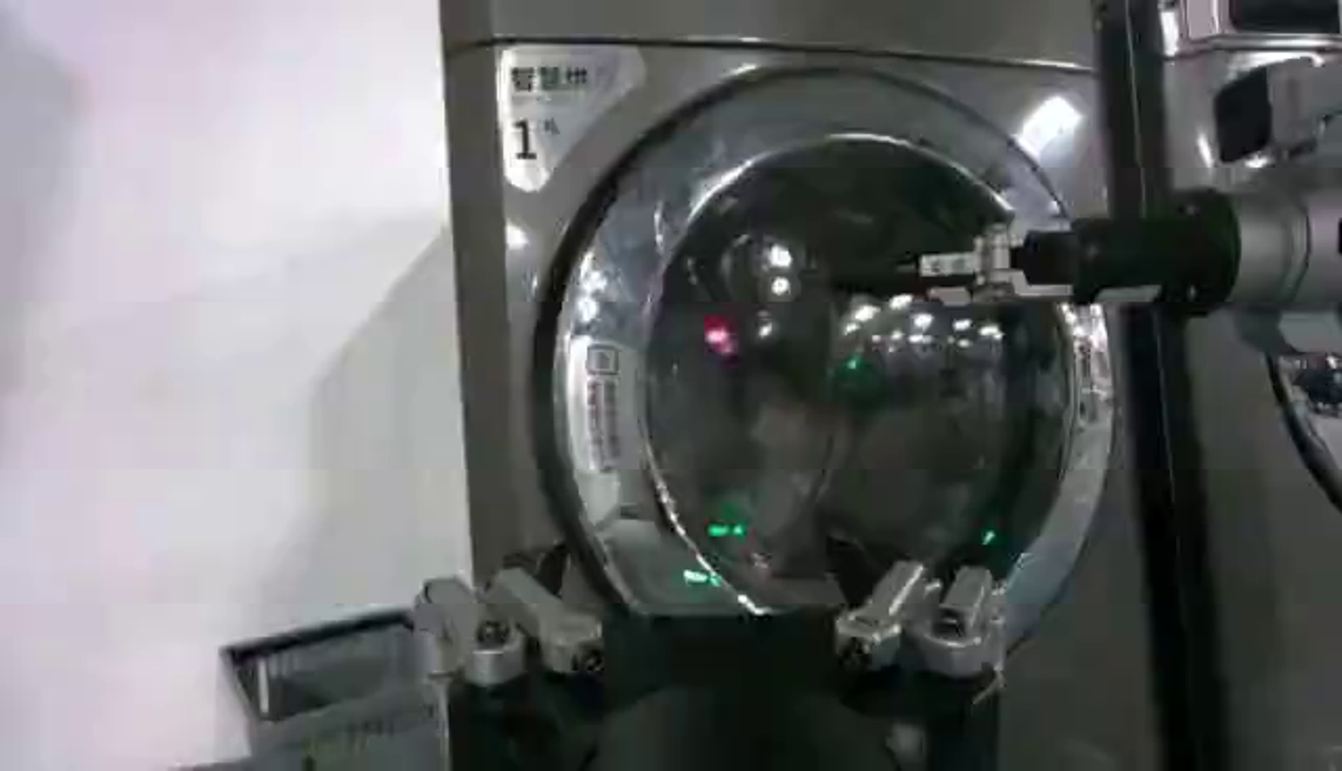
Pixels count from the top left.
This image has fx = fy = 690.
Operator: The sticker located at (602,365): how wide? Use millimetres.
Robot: 57
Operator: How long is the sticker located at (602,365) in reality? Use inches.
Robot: 4
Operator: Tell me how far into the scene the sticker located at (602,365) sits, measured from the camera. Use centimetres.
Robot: 58
